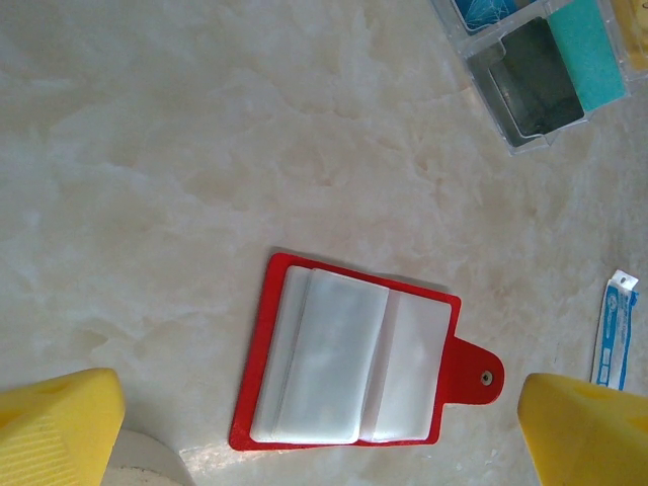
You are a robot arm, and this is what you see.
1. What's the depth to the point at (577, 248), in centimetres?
41.8
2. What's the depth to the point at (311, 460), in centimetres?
23.6
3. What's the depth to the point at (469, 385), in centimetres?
27.5
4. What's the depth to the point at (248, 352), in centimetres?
21.2
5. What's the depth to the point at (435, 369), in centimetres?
28.1
